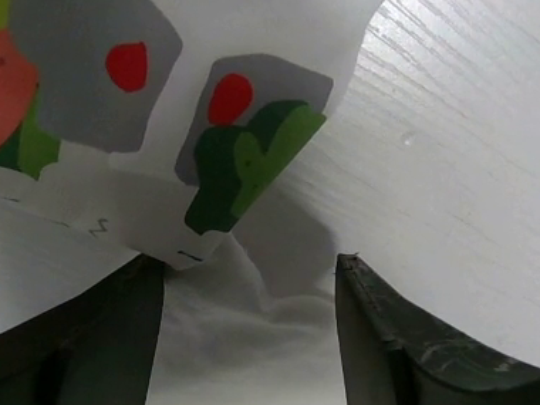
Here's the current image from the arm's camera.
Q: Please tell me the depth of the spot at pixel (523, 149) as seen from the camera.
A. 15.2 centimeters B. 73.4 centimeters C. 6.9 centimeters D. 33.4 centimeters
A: A
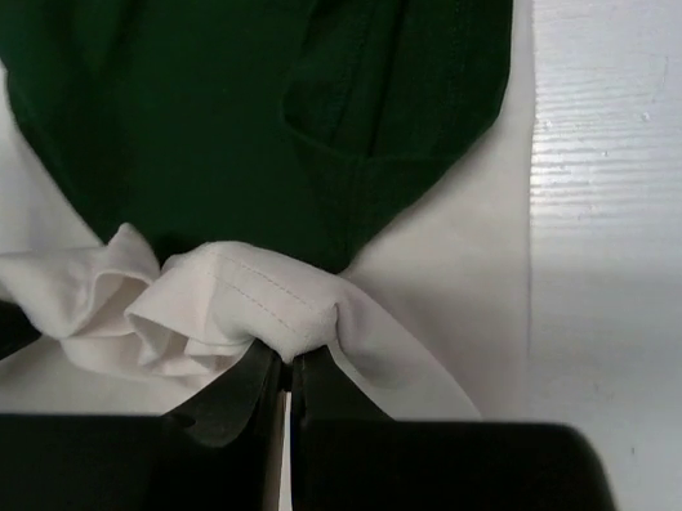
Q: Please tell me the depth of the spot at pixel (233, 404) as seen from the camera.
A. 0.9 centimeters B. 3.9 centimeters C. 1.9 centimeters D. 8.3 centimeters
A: D
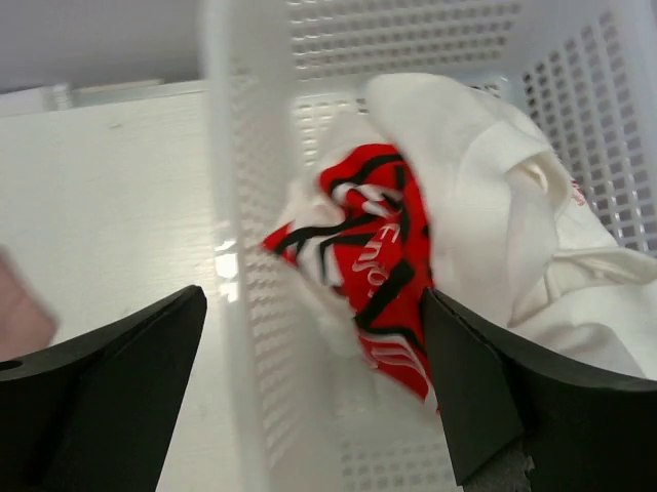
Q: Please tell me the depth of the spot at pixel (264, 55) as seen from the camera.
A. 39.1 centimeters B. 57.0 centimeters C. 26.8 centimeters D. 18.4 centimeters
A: C
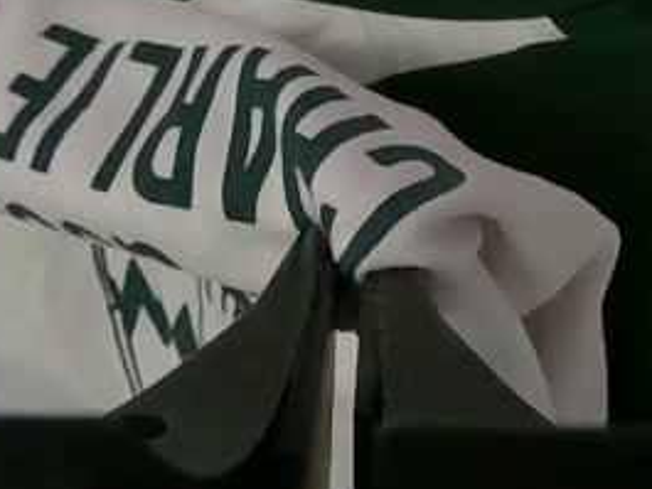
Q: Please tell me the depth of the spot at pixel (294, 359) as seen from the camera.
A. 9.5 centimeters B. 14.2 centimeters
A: A
